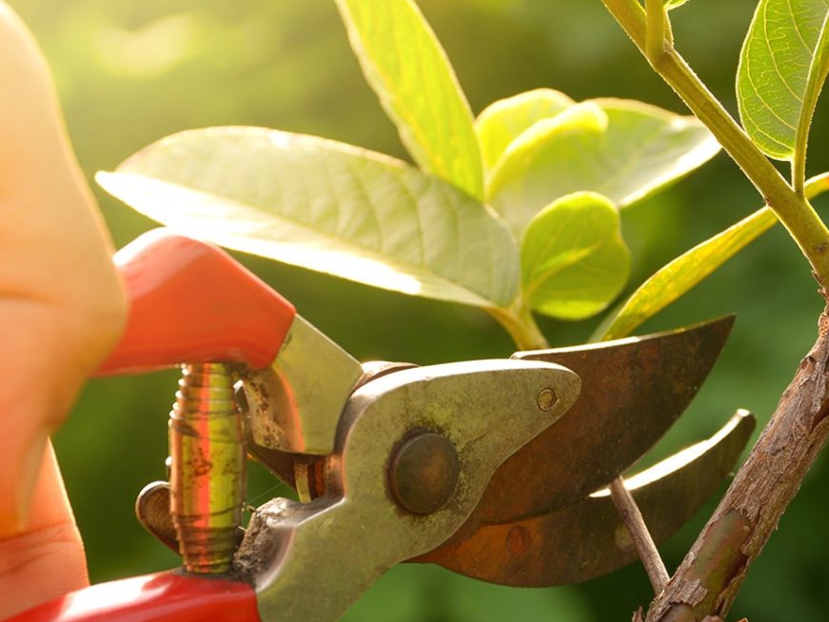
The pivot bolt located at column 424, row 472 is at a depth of 0.305 meters.
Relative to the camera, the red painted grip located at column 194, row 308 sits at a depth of 0.281 meters.
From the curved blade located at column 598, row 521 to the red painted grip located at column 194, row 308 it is 0.093 meters.
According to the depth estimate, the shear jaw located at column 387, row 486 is 0.305 meters from the camera.
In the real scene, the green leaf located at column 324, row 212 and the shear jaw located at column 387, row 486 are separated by 0.050 meters, point to point.
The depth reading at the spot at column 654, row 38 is 0.290 meters.
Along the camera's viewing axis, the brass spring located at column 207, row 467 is 0.290 meters out.
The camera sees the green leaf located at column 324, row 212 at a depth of 0.317 meters.
